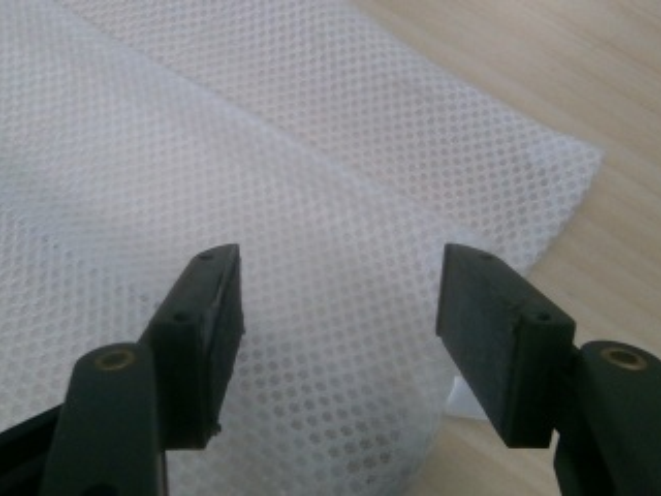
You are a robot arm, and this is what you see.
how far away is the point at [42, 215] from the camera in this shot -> Approx. 15.0 centimeters.
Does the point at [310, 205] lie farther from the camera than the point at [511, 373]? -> Yes.
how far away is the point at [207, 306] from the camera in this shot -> Approx. 7.5 centimeters.
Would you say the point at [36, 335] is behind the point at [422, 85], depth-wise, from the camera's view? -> No.
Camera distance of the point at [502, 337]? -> Approx. 7.7 centimeters.
